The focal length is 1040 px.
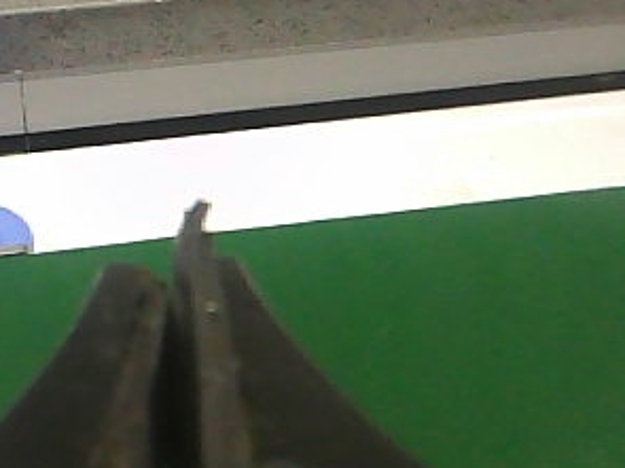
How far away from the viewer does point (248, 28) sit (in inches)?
22.56

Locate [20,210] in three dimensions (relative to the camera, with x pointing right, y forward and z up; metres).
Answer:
(-0.158, 0.555, 0.011)

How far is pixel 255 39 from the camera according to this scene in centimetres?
57.8

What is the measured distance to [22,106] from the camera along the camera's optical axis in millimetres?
577

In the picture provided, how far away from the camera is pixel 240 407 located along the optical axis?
0.086m

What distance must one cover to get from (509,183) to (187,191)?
0.577 ft

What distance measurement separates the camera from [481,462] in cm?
36.3

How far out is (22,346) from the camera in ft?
1.272

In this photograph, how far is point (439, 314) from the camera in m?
0.414

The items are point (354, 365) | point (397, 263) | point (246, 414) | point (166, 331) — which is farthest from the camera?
point (397, 263)

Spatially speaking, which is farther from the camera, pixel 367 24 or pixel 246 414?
pixel 367 24

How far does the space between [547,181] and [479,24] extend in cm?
9.6

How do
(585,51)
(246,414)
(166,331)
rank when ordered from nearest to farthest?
(246,414)
(166,331)
(585,51)

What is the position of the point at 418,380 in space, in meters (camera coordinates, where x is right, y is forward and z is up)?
(0.036, 0.387, -0.051)

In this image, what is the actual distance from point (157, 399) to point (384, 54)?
525 mm

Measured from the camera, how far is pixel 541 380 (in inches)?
15.43

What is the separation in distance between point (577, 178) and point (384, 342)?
0.783 ft

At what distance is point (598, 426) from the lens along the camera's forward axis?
378 mm

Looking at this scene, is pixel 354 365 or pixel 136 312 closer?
pixel 136 312

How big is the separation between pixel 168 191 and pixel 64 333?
0.189m

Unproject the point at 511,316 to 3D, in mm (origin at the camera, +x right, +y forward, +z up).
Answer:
(74, 415, -30)

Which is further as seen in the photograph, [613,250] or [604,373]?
[613,250]
